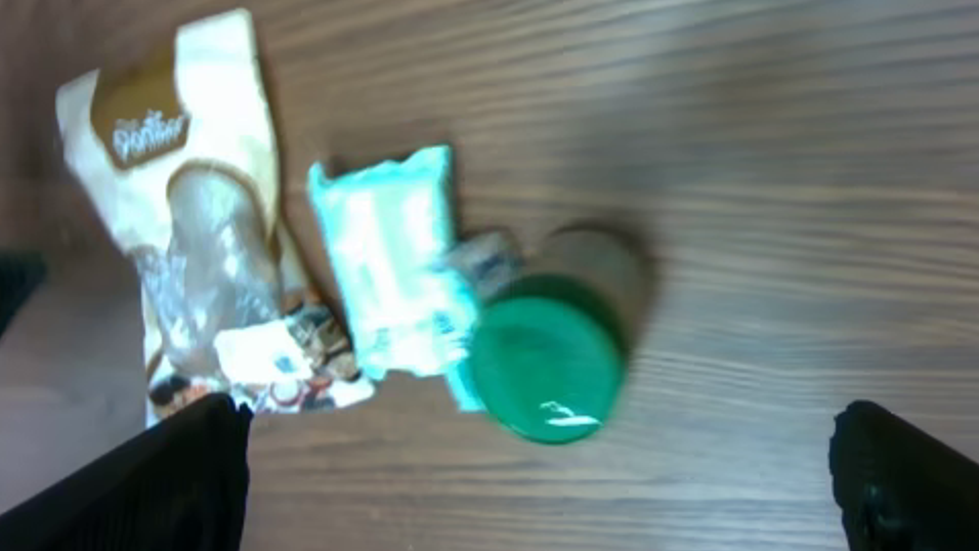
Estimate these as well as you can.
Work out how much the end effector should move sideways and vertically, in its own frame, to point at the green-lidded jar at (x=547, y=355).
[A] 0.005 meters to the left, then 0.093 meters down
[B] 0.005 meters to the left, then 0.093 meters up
A
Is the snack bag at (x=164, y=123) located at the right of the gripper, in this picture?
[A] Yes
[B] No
B
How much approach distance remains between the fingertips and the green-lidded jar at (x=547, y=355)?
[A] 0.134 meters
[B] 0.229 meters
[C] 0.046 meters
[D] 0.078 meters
A
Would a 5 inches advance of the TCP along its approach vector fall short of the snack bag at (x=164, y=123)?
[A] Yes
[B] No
A
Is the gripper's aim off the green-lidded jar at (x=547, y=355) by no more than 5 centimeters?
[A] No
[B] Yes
A
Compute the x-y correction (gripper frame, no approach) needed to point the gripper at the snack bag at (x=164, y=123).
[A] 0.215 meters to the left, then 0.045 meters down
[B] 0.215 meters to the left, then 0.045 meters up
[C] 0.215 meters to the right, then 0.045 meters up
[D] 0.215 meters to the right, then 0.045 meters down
A
